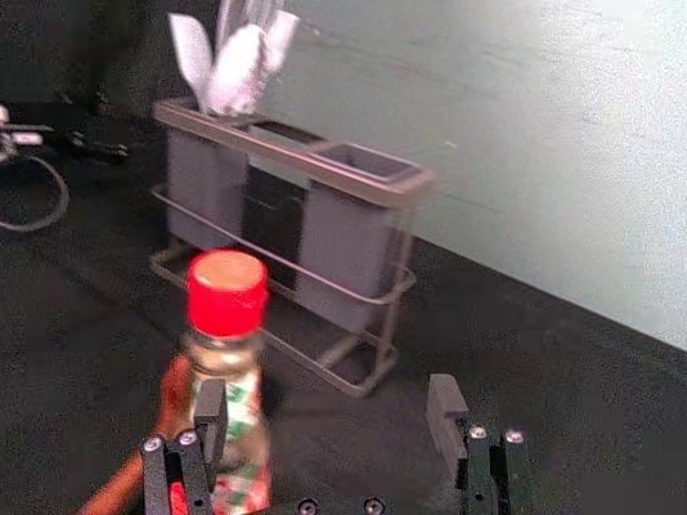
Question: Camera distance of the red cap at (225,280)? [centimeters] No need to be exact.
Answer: Approximately 20 cm.

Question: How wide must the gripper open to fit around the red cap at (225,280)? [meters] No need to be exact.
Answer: About 0.03 m, judging by the image.

